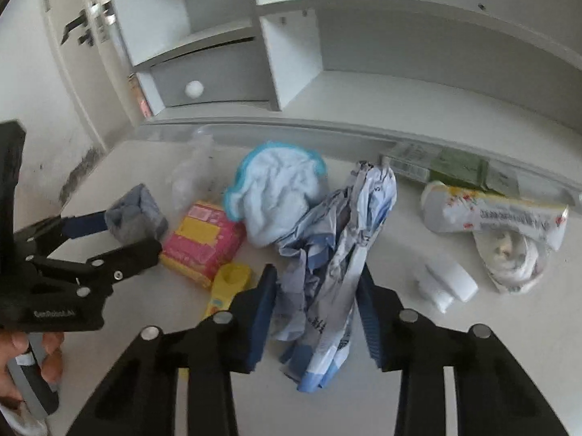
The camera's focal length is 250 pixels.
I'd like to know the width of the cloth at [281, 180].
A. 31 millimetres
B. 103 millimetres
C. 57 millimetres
C
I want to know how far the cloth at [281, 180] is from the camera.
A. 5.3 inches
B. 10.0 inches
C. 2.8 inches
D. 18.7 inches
A
